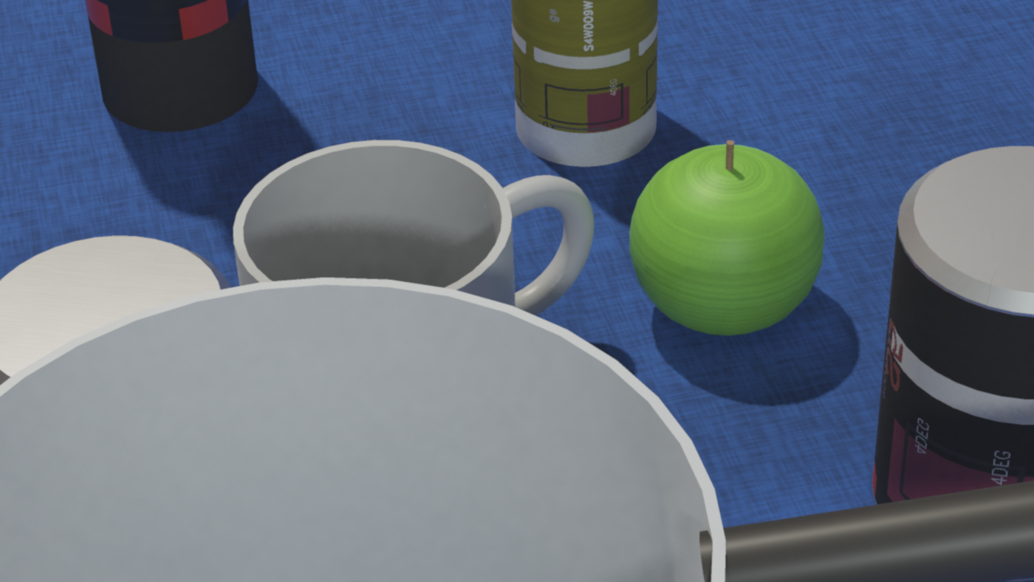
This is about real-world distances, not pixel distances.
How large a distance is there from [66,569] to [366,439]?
0.089 m

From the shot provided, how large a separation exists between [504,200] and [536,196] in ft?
0.072

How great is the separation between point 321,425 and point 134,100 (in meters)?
0.258

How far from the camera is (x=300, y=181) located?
0.725m

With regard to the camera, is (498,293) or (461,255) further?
(461,255)

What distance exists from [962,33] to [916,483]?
0.942ft

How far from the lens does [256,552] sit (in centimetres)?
66.9

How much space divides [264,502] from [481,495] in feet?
0.206

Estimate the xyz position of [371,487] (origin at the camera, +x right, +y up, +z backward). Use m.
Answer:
(-0.042, -0.056, -0.658)

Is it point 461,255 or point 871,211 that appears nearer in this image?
point 461,255

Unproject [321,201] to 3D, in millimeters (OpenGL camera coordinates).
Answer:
(-62, 29, -735)

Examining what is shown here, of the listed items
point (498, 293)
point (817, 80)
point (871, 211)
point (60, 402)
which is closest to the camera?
point (60, 402)

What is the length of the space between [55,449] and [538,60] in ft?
0.912

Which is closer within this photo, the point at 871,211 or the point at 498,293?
the point at 498,293

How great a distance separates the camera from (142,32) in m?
0.839

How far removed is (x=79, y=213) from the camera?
83.0 centimetres

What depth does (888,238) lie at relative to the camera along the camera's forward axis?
0.805 metres

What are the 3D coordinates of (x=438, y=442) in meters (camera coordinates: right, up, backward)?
(-0.022, -0.042, -0.642)

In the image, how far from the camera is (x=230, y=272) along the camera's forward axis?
801mm

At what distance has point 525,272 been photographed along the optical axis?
0.796m

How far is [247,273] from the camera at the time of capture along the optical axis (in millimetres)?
683

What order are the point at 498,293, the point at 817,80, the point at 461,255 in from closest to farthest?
the point at 498,293 < the point at 461,255 < the point at 817,80

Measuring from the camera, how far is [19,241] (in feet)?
2.685
